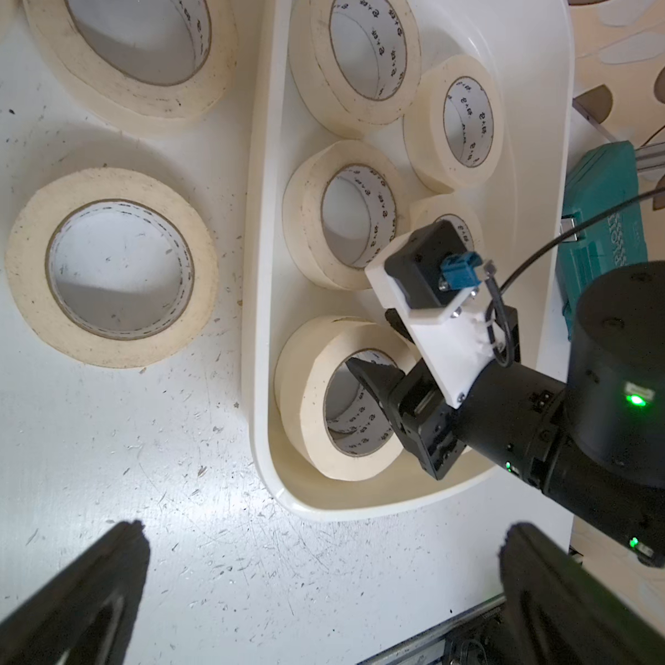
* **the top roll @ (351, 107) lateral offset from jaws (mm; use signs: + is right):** +21
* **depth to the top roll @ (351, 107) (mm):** 298
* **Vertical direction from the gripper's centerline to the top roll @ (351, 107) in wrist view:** up
